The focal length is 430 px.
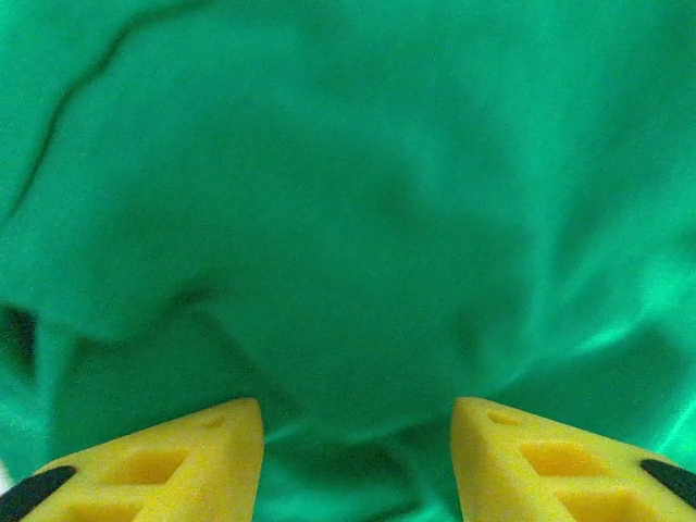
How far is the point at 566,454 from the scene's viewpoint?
71 millimetres

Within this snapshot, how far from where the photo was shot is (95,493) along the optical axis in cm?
5.9

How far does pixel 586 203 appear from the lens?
3.47 inches

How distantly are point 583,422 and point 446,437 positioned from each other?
0.035 m

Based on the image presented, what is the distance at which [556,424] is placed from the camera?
0.248 ft

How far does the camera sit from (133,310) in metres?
0.080

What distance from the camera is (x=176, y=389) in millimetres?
87

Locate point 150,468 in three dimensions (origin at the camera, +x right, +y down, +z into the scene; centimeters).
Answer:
(-3.4, 3.6, 7.3)

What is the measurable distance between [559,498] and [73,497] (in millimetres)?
65

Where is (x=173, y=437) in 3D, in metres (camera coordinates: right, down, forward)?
(-0.030, 0.031, 0.073)

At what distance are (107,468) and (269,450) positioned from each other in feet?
0.125

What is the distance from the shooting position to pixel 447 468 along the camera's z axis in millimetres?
103

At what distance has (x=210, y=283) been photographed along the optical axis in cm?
8.2

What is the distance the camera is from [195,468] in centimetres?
6.4

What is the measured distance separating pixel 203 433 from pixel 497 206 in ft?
0.223

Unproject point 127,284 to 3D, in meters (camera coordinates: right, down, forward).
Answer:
(-0.041, 0.004, 0.078)
